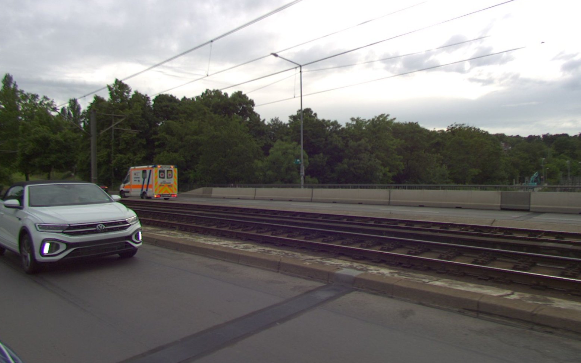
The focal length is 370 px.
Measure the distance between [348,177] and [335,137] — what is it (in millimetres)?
5095

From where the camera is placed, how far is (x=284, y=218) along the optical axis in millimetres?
14122

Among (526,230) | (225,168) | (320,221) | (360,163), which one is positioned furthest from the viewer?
(360,163)

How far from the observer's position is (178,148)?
157 feet

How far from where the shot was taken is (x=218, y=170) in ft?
125

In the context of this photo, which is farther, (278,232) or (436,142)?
(436,142)

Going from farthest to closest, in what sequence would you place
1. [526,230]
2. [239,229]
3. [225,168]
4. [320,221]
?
[225,168] > [320,221] > [239,229] > [526,230]

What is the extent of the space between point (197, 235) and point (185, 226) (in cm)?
111

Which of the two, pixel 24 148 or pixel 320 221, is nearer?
pixel 320 221

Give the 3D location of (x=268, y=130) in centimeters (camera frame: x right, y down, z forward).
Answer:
(-346, -805, 6095)

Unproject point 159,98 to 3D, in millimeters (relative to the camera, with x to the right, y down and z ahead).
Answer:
(-19926, -12365, 57217)

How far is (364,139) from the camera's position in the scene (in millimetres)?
47983

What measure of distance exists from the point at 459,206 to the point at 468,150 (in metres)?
61.1

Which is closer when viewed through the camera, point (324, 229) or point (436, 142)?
point (324, 229)

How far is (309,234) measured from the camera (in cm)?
1024

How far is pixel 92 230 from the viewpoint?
7.50 metres

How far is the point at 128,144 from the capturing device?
5336 centimetres

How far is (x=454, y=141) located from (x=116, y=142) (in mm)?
60806

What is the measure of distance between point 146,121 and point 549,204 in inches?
2155

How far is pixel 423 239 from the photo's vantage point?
29.4 ft

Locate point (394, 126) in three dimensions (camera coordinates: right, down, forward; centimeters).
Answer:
(1683, -868, 5892)

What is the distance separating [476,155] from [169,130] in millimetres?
57606

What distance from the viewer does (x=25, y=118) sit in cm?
6266
